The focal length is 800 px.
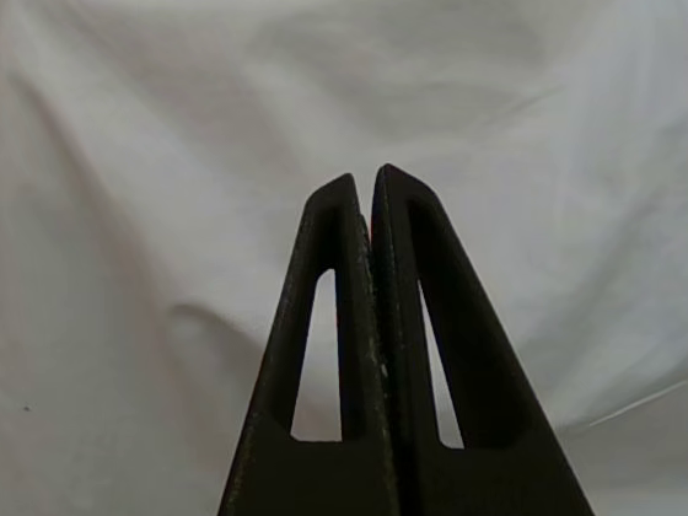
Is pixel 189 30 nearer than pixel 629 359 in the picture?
Yes

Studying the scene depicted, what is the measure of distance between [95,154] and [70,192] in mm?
18

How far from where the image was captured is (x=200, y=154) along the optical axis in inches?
10.17

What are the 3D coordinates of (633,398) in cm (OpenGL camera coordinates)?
(11.2, -5.5, -31.9)

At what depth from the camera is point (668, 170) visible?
1.006 ft

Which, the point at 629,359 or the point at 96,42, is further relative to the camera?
the point at 629,359

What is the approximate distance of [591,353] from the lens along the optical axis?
312 millimetres

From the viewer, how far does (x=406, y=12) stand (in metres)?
0.269

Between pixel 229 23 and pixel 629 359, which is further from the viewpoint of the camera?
pixel 629 359

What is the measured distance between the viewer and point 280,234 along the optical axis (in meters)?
0.265

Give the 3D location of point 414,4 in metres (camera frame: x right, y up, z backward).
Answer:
(0.023, 0.086, -0.269)

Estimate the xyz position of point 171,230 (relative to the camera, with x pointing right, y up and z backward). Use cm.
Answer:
(-5.7, 0.9, -25.7)

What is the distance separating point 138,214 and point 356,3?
100 millimetres

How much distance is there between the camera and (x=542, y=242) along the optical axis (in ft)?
0.973

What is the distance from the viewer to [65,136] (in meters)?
0.253

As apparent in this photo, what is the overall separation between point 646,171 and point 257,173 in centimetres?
14.9

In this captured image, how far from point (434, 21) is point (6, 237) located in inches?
6.62

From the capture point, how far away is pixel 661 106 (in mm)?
309

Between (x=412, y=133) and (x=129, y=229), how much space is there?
103mm

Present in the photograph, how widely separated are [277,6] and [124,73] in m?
0.054

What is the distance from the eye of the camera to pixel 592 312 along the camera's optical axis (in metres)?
0.305
